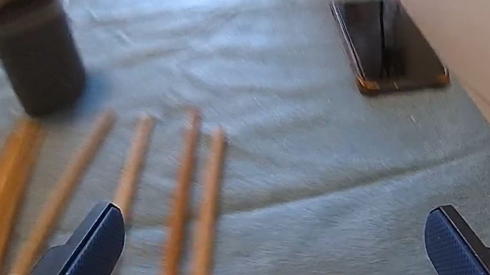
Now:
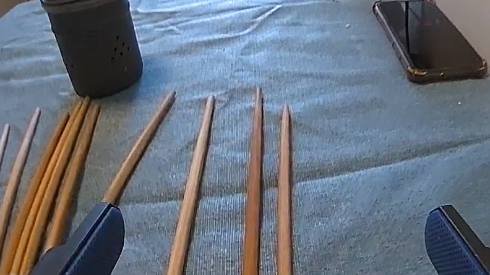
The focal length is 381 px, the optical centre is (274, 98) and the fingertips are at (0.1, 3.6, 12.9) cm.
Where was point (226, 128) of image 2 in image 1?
[158, 152]
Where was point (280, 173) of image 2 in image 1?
[206, 205]
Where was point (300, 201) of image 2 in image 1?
[224, 237]
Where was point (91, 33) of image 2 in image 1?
[31, 53]
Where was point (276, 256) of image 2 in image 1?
out of view
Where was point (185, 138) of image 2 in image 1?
[118, 162]
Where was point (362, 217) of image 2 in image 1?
[285, 258]
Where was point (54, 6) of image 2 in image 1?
out of view
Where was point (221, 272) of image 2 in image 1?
out of view
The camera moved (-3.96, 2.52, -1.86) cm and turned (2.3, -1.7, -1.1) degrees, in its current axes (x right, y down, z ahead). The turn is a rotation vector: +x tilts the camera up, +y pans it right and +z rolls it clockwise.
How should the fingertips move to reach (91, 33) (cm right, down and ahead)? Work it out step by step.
In image 1: (31, 53)
Lens distortion: too large to triangulate
Depth by eye: about 29.0 cm
Right of the camera: about -15.4 cm
Down from the camera: about -5.5 cm
Offset = (right, down, depth) - fingertips = (-15.4, -5.5, 29.0) - (0.1, 3.6, 12.9) = (-15.5, -9.1, 16.1) cm
Would closing now pinch that exact spot? no
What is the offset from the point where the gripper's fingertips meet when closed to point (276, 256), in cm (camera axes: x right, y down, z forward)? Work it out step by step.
In image 1: out of view, so can't triangulate
Depth by eye: about 18.9 cm
Right of the camera: about 0.1 cm
Down from the camera: about 8.4 cm
Offset = (right, down, depth) - fingertips = (0.1, 8.4, 18.9) - (0.1, 3.6, 12.9) = (0.0, 4.8, 6.0) cm
Would closing now pinch that exact spot? no
